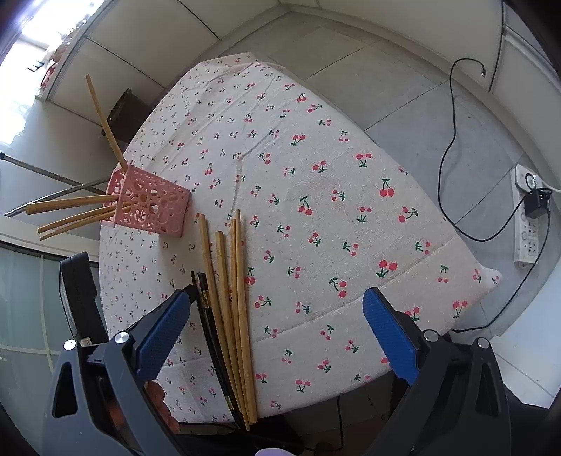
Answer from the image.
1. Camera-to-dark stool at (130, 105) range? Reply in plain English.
The dark stool at (130, 105) is at a depth of 680 mm.
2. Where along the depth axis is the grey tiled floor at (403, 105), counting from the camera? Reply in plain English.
The grey tiled floor at (403, 105) has a depth from the camera of 408 mm.
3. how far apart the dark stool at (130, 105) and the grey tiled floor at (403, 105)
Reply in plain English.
The vector from the dark stool at (130, 105) to the grey tiled floor at (403, 105) has a length of 1047 mm.
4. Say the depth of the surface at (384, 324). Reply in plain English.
The distance from the camera to the surface at (384, 324) is 85 mm.
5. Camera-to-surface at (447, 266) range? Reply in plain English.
The z-distance from the camera to the surface at (447, 266) is 129 mm.
